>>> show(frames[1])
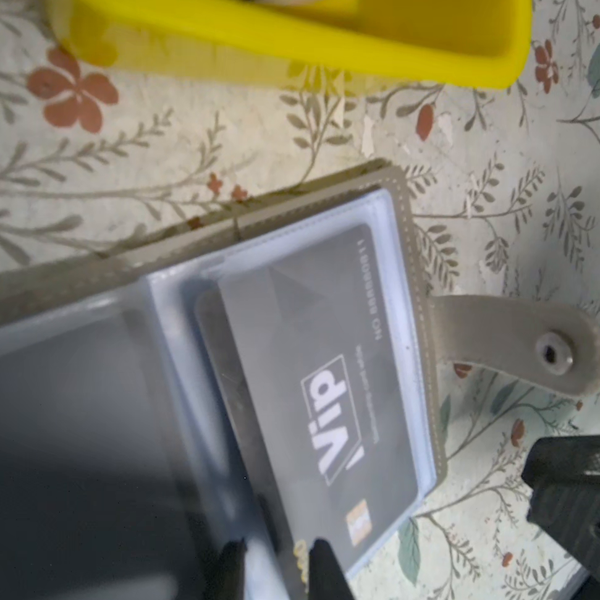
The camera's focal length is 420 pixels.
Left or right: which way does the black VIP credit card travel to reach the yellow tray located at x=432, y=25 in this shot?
Right
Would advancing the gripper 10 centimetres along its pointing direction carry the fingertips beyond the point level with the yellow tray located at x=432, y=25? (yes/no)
Yes
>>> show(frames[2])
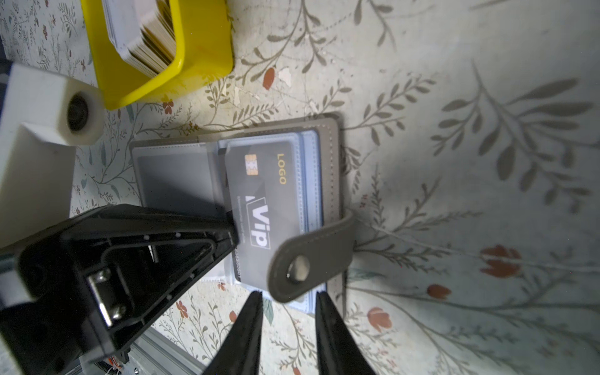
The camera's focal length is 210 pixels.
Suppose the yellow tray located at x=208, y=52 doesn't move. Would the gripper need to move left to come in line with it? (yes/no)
Yes
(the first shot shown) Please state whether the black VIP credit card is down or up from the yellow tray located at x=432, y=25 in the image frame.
Down
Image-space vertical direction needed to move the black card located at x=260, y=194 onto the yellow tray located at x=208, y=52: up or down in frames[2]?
Up
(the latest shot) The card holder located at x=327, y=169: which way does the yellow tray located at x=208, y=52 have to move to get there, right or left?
Right
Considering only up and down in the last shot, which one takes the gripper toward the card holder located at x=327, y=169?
Up
